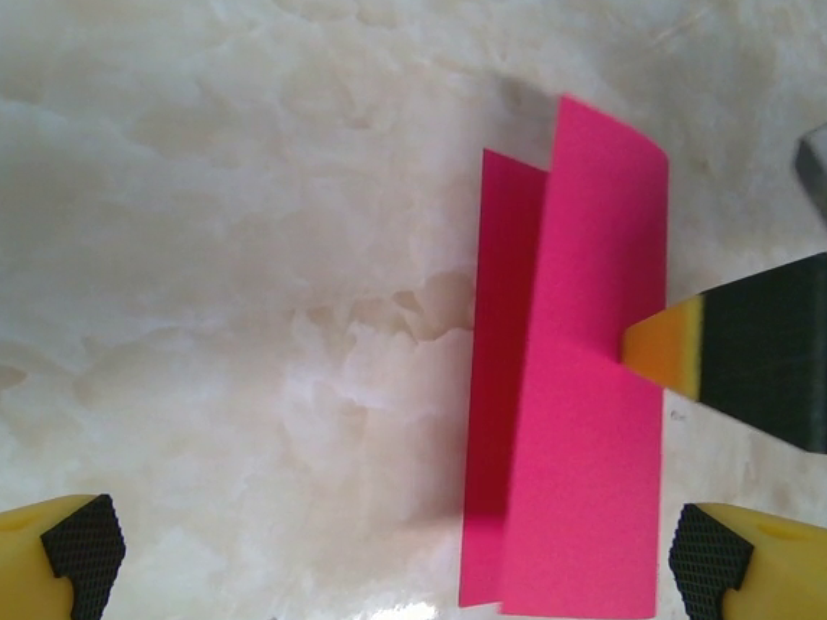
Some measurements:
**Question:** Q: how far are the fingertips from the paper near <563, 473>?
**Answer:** 12.7 cm

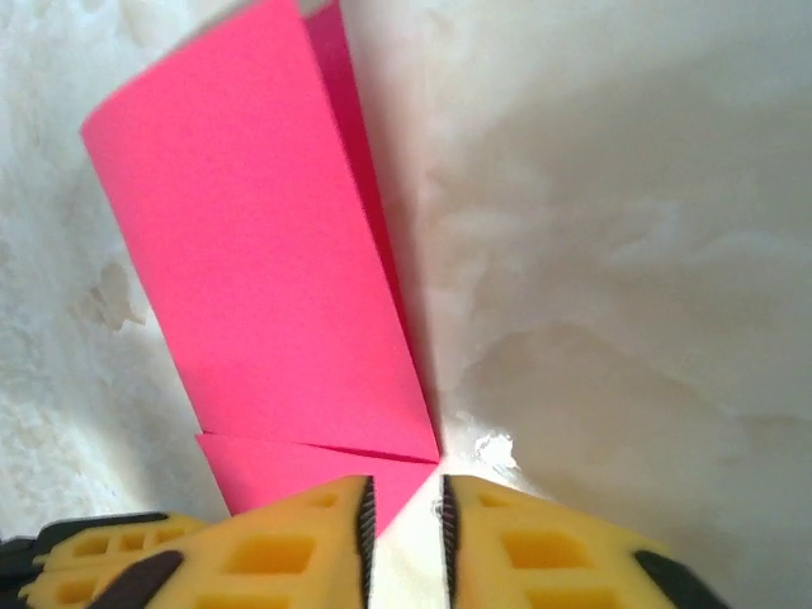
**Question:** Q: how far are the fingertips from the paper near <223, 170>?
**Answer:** 8.4 cm

